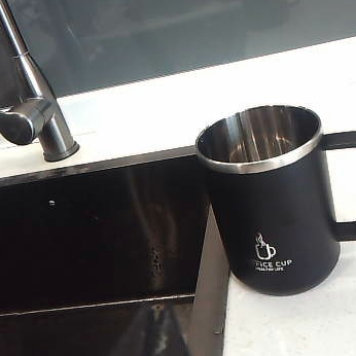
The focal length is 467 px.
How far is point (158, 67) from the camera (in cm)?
64.4
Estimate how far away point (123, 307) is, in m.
0.62
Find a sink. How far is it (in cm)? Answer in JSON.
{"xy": [43, 248], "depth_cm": 60.3}
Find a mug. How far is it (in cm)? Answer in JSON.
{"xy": [278, 197], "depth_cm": 27.9}
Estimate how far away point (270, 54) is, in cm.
61.5
